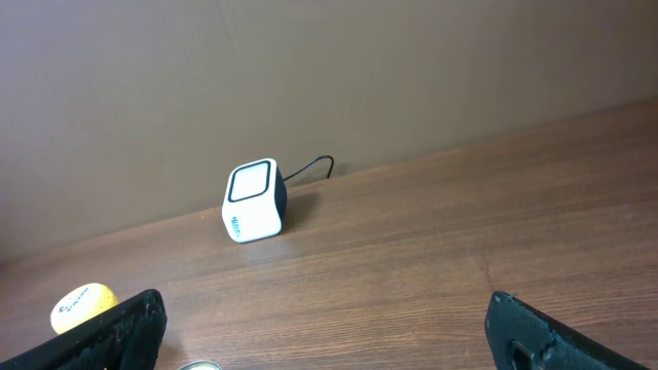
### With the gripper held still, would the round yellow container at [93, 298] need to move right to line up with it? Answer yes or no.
Yes.

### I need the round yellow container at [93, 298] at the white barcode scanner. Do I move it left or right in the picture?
Right.

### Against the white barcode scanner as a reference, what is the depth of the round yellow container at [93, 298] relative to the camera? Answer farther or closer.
Closer.

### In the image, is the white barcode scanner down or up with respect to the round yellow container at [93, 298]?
Up.

